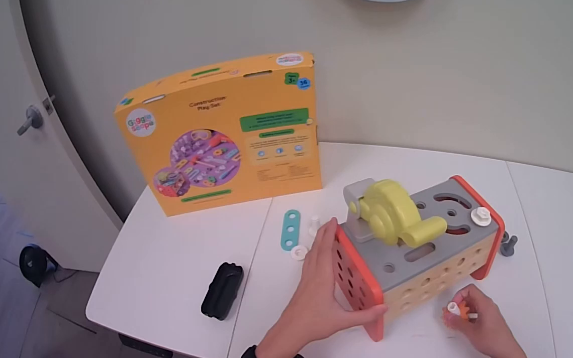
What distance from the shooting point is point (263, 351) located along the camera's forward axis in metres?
0.351

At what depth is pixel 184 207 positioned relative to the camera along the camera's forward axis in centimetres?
72.5

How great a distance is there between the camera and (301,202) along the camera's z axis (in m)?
0.706

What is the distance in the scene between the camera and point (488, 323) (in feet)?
1.088

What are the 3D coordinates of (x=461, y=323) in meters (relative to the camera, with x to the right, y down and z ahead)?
(0.260, 0.217, 0.376)

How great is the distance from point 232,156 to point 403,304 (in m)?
0.436

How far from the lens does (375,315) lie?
0.350 metres

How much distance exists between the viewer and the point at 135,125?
571 mm

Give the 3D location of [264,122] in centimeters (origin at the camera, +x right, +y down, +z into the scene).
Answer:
(-4.5, -10.9, 59.4)

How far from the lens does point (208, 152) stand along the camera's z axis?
63.4 cm

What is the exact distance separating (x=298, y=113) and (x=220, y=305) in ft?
1.272

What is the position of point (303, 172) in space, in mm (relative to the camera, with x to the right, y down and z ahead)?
(37, -14, 683)

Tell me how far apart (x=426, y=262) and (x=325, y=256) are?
13.9 centimetres

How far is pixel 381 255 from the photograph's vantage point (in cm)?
38.9

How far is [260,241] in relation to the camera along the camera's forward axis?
25.31 inches
